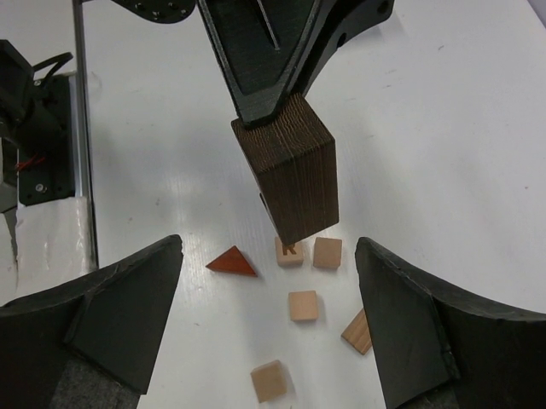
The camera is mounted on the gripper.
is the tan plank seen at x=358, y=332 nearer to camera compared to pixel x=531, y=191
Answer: yes
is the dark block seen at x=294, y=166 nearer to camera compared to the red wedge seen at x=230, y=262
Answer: yes
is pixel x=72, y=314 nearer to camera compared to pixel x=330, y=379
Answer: yes
